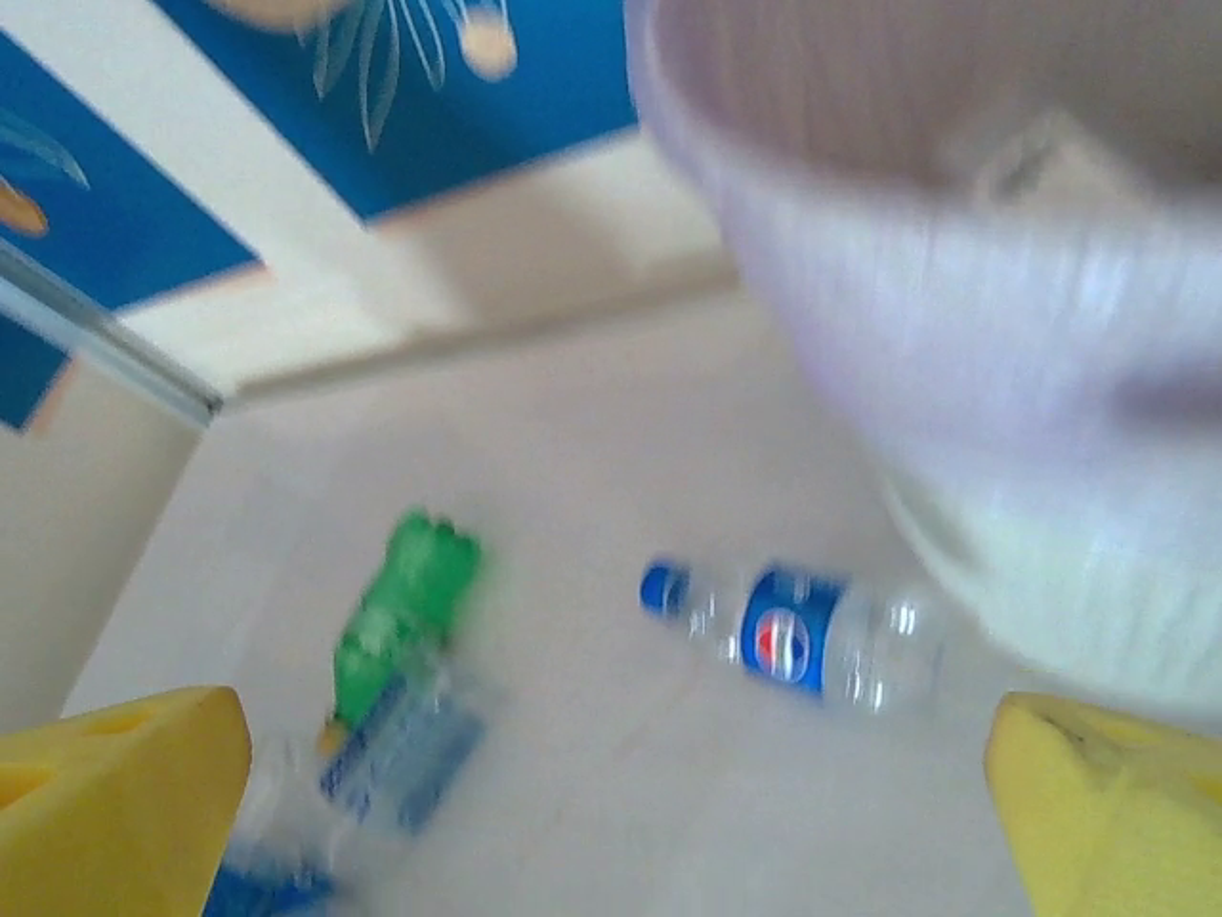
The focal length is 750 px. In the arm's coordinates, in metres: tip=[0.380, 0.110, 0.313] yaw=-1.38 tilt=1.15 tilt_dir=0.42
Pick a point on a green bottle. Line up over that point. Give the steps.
Green bottle: pixel (405, 608)
Going straight down, the gripper lands: below the picture
Offset right in the picture ≈ -0.273 m
Offset up in the picture ≈ 0.172 m
Picture right, in the arm's axes = (cos(yaw), sin(yaw)) = (cos(-1.38), sin(-1.38)) = (0.190, -0.982)
Picture up, in the arm's axes = (-sin(yaw), cos(yaw)) = (0.982, 0.190)
Move = offset right × picture right + offset up × picture up = -0.273 × (0.190, -0.982) + 0.172 × (0.982, 0.190) = (0.117, 0.301) m
Target = tip + move = (0.380, 0.110) + (0.117, 0.301) = (0.497, 0.411) m
Length of the move = √(0.117² + 0.301²) = 0.323 m
Lined up to begin with (within 0.02 m)? 0.323 ≥ 0.02, so no
